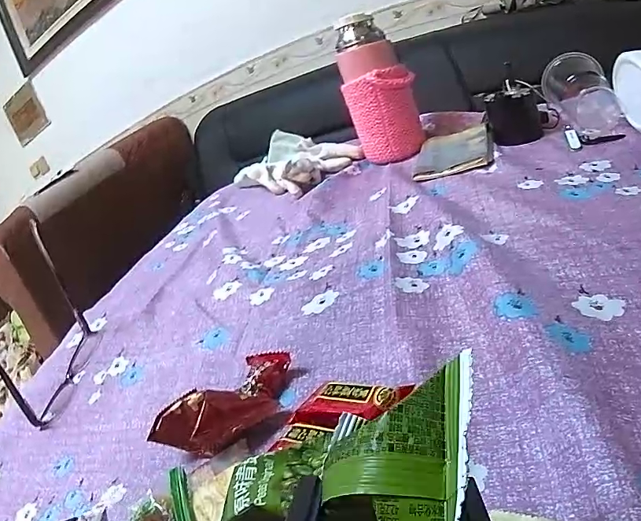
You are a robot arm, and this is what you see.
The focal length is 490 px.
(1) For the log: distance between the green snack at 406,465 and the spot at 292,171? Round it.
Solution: 21 inches
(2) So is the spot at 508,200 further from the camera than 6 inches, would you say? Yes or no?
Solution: Yes
